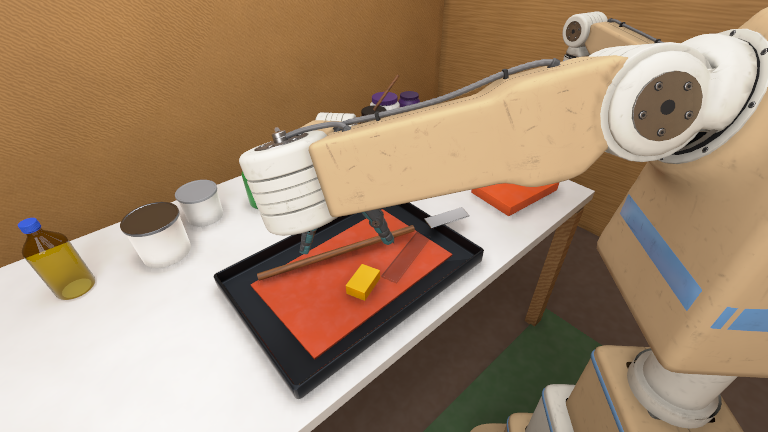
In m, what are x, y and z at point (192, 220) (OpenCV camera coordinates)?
(-0.638, 0.015, 1.278)

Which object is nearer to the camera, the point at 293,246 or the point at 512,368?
the point at 293,246

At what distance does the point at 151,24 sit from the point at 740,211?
1885 millimetres

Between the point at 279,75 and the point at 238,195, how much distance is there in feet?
2.802

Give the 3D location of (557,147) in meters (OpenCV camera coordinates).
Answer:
(0.159, -0.063, 0.351)

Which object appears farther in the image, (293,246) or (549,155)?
(293,246)

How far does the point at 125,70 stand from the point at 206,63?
32.1cm

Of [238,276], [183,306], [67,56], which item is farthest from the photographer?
[67,56]

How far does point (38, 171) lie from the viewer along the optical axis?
1510 millimetres

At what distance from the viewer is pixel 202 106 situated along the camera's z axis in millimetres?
1806

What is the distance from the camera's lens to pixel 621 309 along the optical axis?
1931mm

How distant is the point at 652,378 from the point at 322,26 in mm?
2029

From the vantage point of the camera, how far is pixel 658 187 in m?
0.448

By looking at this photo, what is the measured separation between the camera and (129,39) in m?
1.508

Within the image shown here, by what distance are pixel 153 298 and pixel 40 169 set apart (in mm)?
948

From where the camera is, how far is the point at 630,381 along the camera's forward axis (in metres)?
0.669

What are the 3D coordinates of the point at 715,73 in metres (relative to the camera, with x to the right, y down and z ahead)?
(0.283, -0.122, 0.327)

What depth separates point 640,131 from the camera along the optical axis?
0.336m

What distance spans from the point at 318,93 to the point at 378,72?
0.452 metres

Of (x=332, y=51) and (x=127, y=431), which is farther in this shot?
(x=332, y=51)

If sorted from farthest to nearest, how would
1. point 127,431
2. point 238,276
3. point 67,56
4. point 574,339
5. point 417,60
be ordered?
point 417,60
point 574,339
point 67,56
point 238,276
point 127,431

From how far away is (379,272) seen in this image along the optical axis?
1.054 m

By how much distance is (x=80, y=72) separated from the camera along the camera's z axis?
145.6cm
